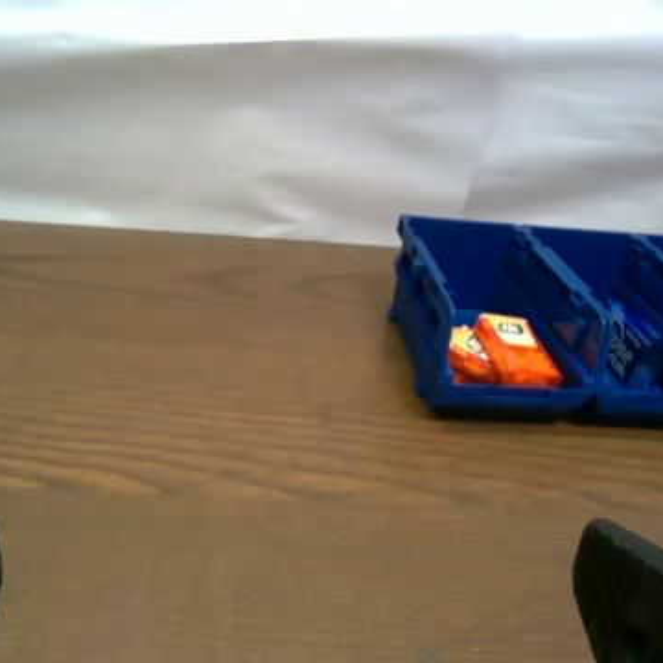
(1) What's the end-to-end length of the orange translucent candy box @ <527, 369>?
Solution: 5.3 centimeters
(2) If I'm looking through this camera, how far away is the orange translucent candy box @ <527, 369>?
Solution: 37.7 centimeters
